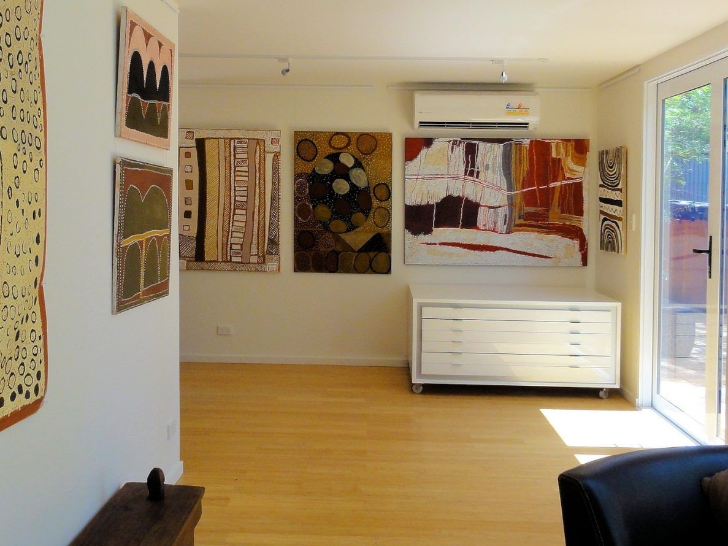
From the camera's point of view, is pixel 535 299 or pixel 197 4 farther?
pixel 535 299

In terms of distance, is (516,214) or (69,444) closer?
(69,444)

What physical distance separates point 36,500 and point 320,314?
3740 mm

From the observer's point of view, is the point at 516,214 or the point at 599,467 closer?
the point at 599,467

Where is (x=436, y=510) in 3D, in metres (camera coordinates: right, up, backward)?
(0.32, -1.04, -3.03)

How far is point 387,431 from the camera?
4047 mm

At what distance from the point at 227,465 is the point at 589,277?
3.38m

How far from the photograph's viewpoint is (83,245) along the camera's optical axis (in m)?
2.17

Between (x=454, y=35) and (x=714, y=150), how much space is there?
1.52 metres

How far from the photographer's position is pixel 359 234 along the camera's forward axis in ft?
17.9

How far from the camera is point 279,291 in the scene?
18.2 feet

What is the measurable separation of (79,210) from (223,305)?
11.4 feet

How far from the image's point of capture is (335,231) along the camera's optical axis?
5458 mm

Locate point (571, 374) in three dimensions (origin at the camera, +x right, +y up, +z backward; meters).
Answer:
(1.45, -0.71, -4.85)

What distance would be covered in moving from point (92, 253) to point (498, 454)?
242 centimetres

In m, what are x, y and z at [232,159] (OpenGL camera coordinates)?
(-1.06, 0.91, -5.38)

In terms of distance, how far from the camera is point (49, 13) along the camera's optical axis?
1891mm

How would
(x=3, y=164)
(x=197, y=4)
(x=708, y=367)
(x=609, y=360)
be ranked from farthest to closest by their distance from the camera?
(x=609, y=360) → (x=708, y=367) → (x=197, y=4) → (x=3, y=164)

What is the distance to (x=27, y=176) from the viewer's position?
68.4 inches

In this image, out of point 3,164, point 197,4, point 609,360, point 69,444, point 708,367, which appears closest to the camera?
point 3,164

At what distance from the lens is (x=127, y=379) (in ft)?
8.57

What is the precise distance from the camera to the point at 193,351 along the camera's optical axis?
5.61m

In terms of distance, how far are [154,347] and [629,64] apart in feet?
11.4
